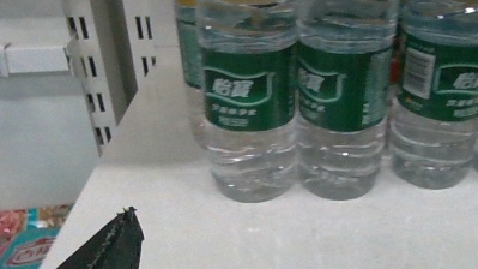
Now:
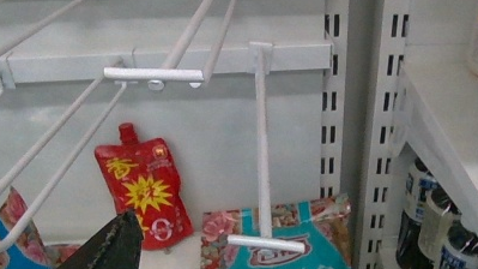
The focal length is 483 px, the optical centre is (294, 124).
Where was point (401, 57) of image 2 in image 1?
[154, 58]
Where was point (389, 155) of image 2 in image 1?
hidden
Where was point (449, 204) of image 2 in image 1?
hidden
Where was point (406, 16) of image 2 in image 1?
[148, 18]
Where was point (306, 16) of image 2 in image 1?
[46, 18]
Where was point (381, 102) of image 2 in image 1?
hidden
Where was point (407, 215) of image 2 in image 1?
hidden
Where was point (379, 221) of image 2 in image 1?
hidden
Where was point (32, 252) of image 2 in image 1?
out of view
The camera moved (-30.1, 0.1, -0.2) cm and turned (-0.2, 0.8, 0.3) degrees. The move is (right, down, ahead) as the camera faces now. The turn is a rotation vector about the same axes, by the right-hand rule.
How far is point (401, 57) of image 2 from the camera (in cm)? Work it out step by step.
Match in image 1: (154, 58)
Lens distortion: small
Without the rotation = (154, 58) rotated by (0.2, -0.8, -0.3) degrees = (146, 57)
Shift in x = 146 - 401 = -255 px
Pixels from centre = 146 - 294 = -148 px
Depth = (focal length × move right - pixels from centre × move ahead) / shift = (483 × (-30.1) - (-148) × (-0.2)) / (-255) = (-14538.3 - 29.6) / (-255) = -14567.9 / (-255) = 57.1 cm
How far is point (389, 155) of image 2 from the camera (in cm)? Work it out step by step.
Match in image 1: hidden, so can't triangulate
Depth by eye ≈ 64.3 cm
